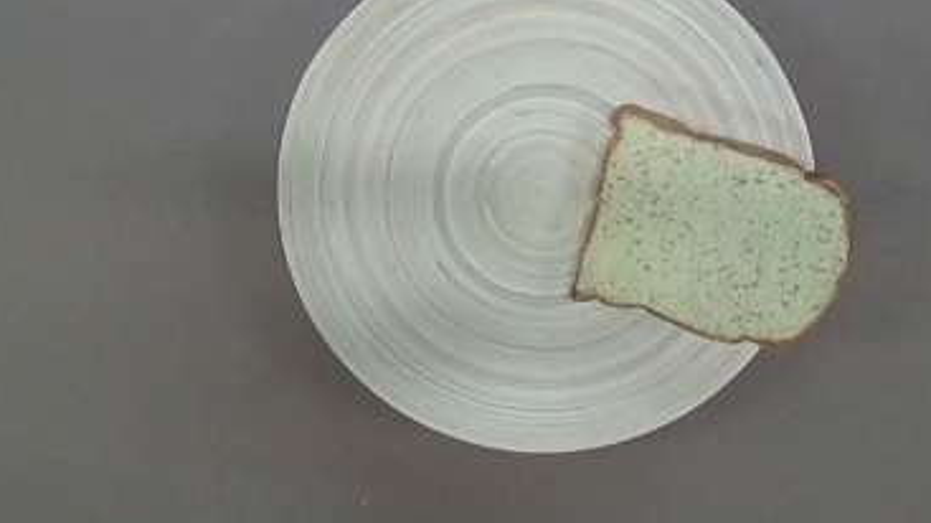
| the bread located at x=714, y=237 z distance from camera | 54 cm |
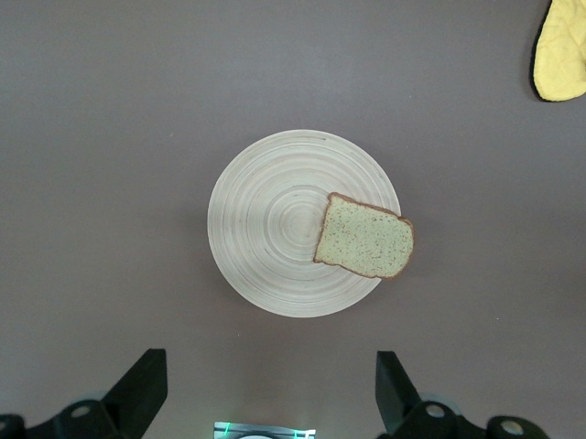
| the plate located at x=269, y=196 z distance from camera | 56 cm |
